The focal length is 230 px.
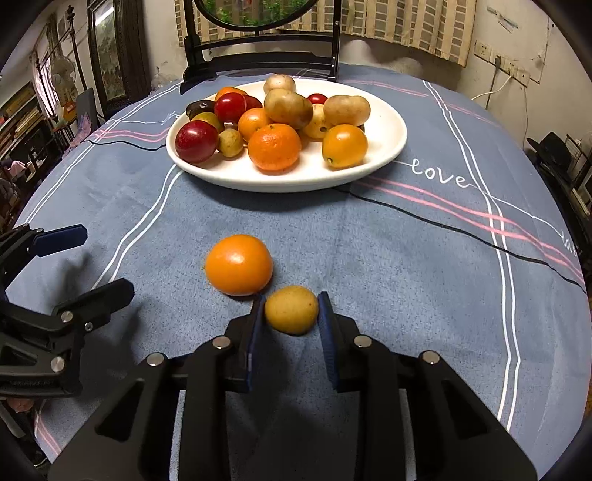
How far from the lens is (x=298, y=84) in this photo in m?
0.281

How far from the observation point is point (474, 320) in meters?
0.109

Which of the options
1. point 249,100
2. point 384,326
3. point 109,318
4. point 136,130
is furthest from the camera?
point 136,130

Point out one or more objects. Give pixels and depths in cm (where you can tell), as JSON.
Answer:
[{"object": "round worktop", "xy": [426, 278], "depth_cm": 12.9}, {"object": "mandarin", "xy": [274, 146], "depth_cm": 16.5}, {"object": "orange fruit", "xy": [239, 265], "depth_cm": 11.1}, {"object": "small tan fruit", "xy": [291, 310], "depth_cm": 10.6}, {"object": "white plate", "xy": [385, 148]}]

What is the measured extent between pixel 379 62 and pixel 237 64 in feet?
2.463

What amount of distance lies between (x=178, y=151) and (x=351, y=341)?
19.0cm

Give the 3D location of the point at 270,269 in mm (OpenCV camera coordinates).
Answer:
(-12, 15, 123)

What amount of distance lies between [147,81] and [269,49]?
2.863 feet

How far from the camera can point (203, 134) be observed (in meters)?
0.164

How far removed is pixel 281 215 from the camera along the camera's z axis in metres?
0.165

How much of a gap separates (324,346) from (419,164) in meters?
0.200

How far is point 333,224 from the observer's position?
6.18 inches

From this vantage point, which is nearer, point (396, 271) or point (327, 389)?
point (327, 389)

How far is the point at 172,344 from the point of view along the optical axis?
11.0 cm

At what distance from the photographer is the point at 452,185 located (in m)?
0.179

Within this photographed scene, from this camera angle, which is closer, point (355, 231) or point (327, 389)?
point (327, 389)

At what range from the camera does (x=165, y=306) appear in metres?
0.124

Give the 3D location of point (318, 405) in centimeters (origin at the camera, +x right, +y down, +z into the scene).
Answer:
(1.3, 8.2, 9.2)
